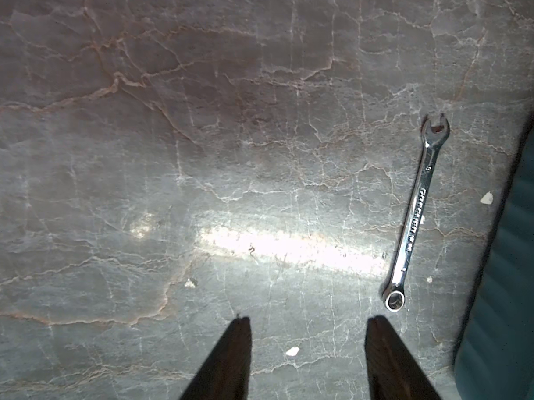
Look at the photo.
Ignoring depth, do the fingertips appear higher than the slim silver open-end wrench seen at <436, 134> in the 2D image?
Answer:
No.
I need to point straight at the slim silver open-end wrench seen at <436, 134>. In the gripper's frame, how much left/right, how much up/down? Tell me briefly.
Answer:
Go 0.075 m to the right and 0.024 m up.
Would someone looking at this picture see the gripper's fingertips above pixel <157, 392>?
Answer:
Yes.
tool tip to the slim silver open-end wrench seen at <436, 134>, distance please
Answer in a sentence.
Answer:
The distance from the fingertips to the slim silver open-end wrench seen at <436, 134> is 0.128 m.
